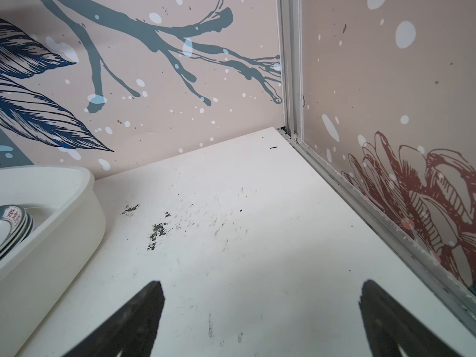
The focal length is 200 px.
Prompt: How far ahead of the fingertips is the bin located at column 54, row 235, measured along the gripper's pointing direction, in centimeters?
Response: 11.2

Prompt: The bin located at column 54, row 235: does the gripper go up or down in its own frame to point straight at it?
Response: down

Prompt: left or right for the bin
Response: left

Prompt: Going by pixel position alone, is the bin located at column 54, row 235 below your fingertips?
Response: no

